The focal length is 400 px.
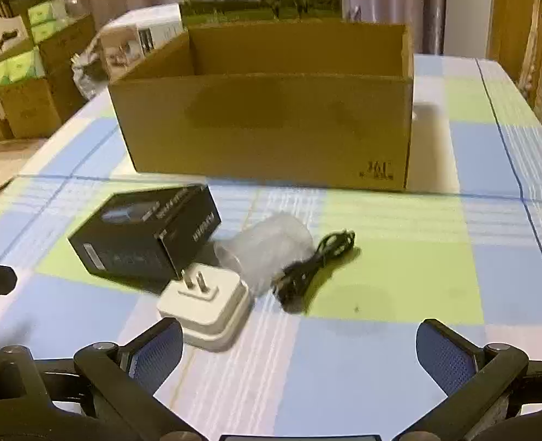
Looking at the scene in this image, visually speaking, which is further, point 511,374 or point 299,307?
point 299,307

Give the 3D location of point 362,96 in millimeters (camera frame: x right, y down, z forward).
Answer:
(81, -111, 349)

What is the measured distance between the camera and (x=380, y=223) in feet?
1.24

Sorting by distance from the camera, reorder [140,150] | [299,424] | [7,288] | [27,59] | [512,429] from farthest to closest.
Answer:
1. [27,59]
2. [140,150]
3. [299,424]
4. [7,288]
5. [512,429]

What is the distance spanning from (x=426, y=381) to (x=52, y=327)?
12.17 inches

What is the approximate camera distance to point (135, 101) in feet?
1.37

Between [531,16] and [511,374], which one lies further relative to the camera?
[531,16]

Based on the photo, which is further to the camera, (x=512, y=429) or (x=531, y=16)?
(x=531, y=16)

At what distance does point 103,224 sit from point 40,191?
23.9cm

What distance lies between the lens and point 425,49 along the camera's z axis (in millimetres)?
1403

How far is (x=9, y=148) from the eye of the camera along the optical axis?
1.26m

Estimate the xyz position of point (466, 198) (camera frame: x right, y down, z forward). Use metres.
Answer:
(0.200, -0.023, 0.388)

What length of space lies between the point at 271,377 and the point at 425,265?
6.33 inches

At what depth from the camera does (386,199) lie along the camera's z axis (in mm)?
404

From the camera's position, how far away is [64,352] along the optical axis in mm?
297

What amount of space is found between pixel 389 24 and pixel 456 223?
0.927ft

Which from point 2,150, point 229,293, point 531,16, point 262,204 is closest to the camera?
point 229,293

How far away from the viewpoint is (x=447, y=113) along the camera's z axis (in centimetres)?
52.7

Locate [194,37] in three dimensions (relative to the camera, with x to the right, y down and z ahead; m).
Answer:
(-0.117, -0.270, 0.560)

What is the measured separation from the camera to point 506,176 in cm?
40.7

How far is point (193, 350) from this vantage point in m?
0.29

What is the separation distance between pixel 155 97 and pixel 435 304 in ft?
1.11

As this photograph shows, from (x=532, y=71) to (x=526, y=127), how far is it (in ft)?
0.84
